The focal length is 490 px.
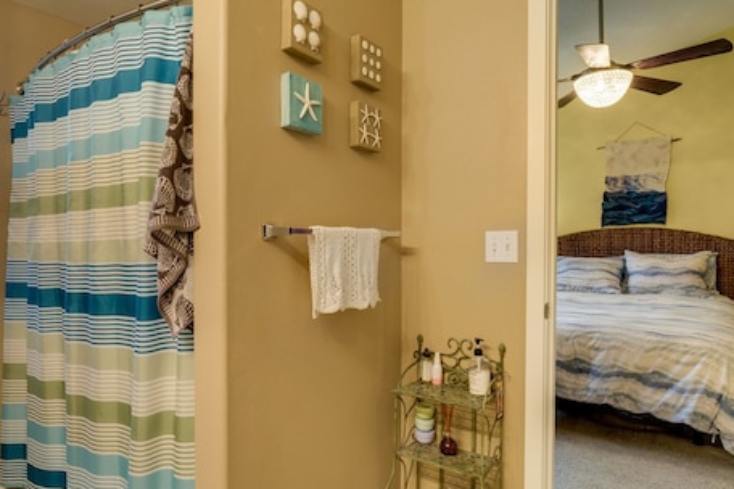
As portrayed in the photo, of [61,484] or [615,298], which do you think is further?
[615,298]

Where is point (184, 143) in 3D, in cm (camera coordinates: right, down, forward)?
(-54, -30, 140)

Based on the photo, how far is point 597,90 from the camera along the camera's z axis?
9.89ft

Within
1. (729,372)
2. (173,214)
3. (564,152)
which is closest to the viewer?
(173,214)

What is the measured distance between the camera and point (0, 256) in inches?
86.5

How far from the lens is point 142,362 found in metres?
1.50

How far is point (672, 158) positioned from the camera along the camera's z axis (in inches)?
187

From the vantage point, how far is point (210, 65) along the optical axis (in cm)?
133

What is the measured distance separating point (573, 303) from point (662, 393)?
3.71ft

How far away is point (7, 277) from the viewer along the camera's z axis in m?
2.12

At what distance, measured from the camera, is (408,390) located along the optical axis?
6.04 ft

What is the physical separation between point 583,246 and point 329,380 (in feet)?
13.9

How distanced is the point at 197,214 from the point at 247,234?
0.15 m

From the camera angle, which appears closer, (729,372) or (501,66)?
(501,66)

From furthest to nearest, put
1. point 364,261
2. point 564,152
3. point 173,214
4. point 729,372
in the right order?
point 564,152 > point 729,372 > point 364,261 > point 173,214

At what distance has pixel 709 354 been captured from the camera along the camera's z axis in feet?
9.27

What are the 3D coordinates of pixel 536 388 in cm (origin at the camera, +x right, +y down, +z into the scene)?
(58, 50, 178)

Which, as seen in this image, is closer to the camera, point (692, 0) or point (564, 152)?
point (692, 0)

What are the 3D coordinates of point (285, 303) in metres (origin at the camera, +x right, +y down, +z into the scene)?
(-0.26, 0.18, 1.49)

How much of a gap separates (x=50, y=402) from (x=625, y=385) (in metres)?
3.01

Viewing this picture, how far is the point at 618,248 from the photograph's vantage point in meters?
5.02

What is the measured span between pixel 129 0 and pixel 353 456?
2.35m

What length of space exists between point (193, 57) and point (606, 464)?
282 centimetres
